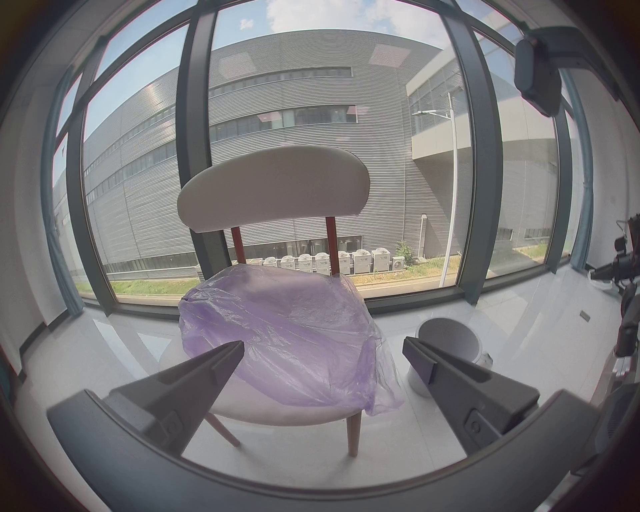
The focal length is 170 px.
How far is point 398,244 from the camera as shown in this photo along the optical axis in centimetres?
89.0

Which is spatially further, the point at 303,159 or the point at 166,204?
the point at 166,204

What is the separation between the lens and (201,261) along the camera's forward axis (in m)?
0.70

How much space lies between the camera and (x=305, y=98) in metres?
0.60

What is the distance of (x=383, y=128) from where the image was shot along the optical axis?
2.173ft

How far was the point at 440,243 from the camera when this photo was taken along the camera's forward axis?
0.89 metres

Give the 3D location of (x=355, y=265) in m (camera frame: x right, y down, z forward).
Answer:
(0.191, 0.050, 0.928)

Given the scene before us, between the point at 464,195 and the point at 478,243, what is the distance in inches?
11.34

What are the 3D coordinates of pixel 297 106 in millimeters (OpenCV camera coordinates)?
(-100, -662, 618)

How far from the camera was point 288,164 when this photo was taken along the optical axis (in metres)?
0.35

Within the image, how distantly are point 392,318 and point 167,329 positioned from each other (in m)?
1.38

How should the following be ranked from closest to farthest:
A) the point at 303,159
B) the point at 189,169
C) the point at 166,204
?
the point at 303,159 → the point at 189,169 → the point at 166,204

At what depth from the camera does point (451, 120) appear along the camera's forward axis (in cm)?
63.5

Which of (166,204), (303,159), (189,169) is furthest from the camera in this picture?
(166,204)

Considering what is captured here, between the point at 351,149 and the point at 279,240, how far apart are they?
556 millimetres

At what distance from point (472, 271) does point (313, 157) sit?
110.9cm

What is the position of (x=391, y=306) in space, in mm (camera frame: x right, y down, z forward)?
(402, 279, 908)

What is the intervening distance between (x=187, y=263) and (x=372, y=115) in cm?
127.6

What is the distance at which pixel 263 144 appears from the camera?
2.222 feet

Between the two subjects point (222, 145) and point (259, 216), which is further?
point (222, 145)

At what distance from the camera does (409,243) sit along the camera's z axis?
34.88 inches

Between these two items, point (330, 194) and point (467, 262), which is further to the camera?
point (467, 262)

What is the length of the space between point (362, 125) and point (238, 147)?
576 millimetres
